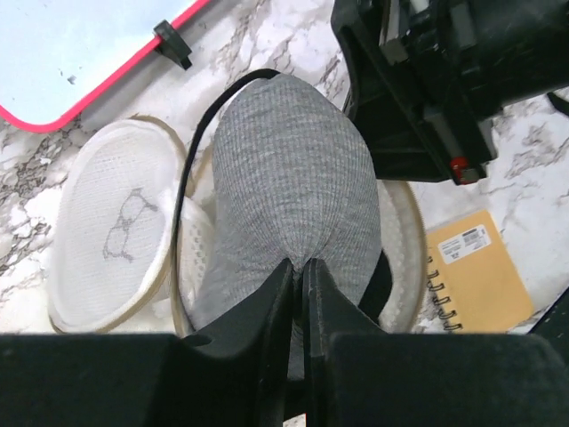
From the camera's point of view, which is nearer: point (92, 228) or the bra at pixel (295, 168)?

the bra at pixel (295, 168)

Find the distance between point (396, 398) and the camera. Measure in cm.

~3.0cm

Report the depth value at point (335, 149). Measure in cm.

~14.8cm

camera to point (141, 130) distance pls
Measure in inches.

~11.9in

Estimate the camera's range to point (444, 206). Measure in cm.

~34.8cm

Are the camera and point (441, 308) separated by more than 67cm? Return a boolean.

false

